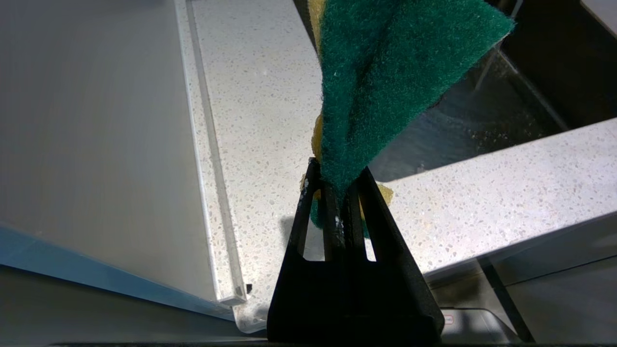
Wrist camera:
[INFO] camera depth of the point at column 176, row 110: 29.4 centimeters
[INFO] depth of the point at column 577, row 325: 76.3 centimeters
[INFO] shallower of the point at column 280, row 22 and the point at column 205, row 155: The point at column 205, row 155
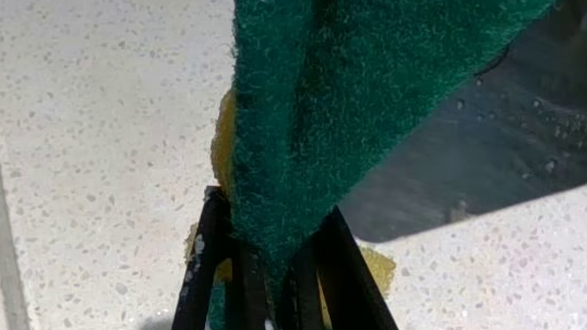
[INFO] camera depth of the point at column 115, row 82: 39.9 centimeters
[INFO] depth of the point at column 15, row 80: 39.0 centimeters
